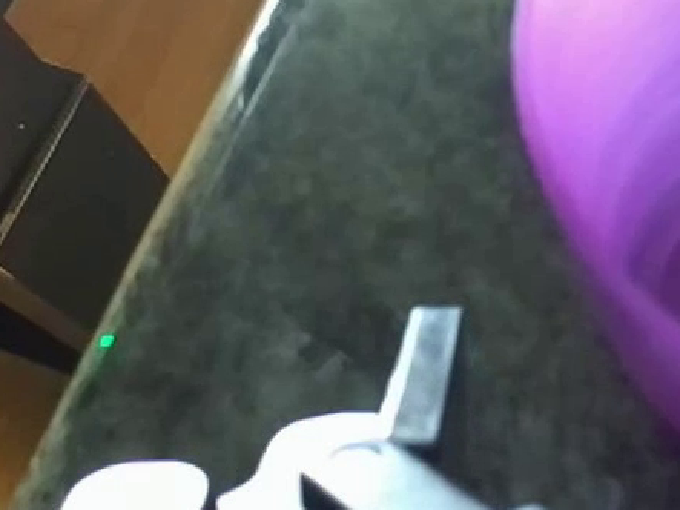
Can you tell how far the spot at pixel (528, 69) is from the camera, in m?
around 0.108 m
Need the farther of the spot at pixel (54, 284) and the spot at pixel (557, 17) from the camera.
the spot at pixel (54, 284)
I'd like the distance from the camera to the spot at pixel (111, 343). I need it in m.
around 0.203 m
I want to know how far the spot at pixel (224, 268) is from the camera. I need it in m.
around 0.203 m
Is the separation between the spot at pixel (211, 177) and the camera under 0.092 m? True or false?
false
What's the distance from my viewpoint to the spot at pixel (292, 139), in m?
around 0.209 m
